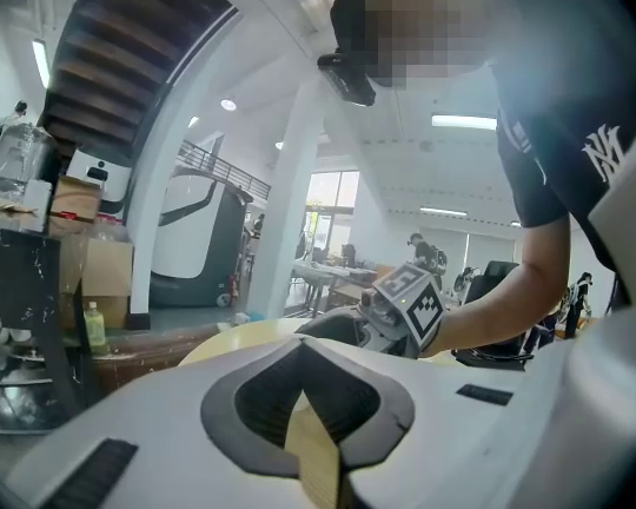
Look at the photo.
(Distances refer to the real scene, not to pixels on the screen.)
the spot at column 404, row 151 → the spot at column 220, row 183 length: 2.7 m
depth gap the spot at column 404, row 151 vs the spot at column 240, row 310: 1.1 m
the spot at column 179, row 226 depth: 1.0 m
far object the spot at column 376, row 166 vs the spot at column 220, row 183: the spot at column 376, row 166
